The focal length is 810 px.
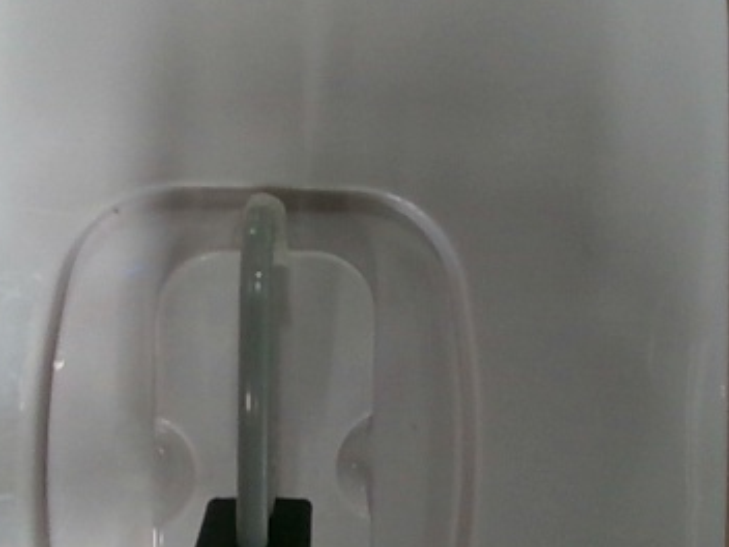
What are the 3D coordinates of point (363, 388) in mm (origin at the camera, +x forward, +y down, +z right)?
(229, 32, -1)

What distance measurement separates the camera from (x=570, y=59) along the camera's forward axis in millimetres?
232

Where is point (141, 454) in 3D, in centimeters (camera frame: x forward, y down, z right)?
(21.3, 4.8, -6.0)

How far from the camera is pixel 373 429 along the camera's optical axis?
0.23 metres

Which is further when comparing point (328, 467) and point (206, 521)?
point (328, 467)

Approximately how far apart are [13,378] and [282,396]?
0.07 m

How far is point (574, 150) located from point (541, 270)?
3.6 centimetres

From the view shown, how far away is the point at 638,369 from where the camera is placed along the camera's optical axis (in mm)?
239

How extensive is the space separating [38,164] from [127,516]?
0.10 m

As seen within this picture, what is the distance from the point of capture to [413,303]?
233 millimetres

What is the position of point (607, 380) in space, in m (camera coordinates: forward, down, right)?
(0.239, 0.031, 0.070)

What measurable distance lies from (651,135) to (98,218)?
0.16 metres

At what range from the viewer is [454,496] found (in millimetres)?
235

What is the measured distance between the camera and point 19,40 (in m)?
0.21

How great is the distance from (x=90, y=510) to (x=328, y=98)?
0.13 m

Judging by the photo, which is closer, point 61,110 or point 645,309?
point 61,110

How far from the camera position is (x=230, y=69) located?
0.22 meters

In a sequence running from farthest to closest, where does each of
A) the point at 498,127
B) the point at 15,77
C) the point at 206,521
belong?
1. the point at 498,127
2. the point at 15,77
3. the point at 206,521

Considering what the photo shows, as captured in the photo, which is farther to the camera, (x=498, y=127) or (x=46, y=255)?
(x=498, y=127)

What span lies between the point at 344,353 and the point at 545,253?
65 mm

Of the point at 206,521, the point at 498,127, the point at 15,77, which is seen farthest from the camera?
the point at 498,127

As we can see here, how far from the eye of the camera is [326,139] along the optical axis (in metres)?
0.23

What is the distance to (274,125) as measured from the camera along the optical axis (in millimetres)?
222
